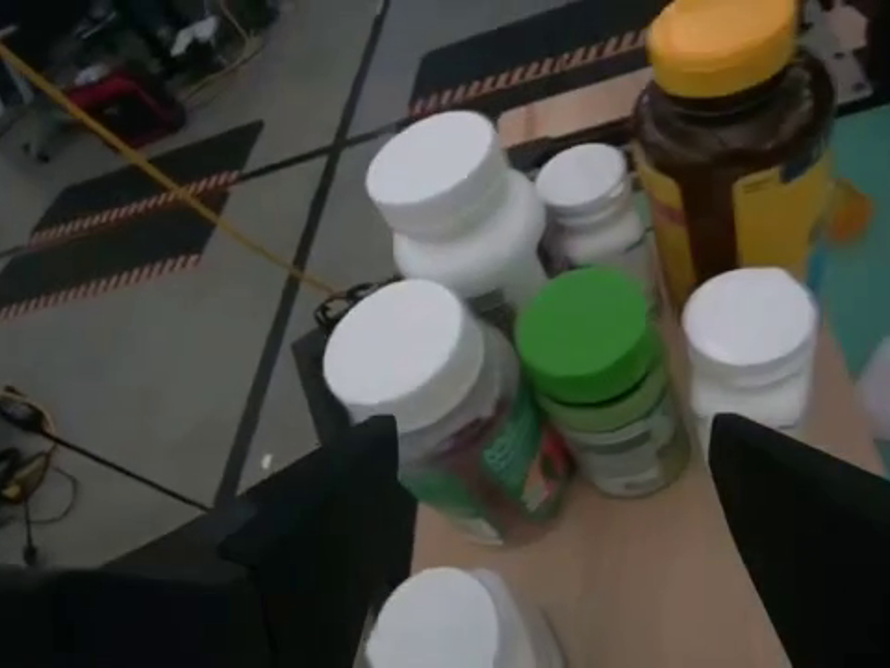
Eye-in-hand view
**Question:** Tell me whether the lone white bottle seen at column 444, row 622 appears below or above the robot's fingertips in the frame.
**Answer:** below

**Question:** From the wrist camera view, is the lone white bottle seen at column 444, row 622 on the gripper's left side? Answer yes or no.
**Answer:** yes

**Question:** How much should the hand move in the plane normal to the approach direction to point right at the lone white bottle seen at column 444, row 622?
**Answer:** 2.7 centimeters left and 7.6 centimeters down

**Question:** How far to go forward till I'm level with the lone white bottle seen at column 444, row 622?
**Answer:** approximately 3.4 centimeters

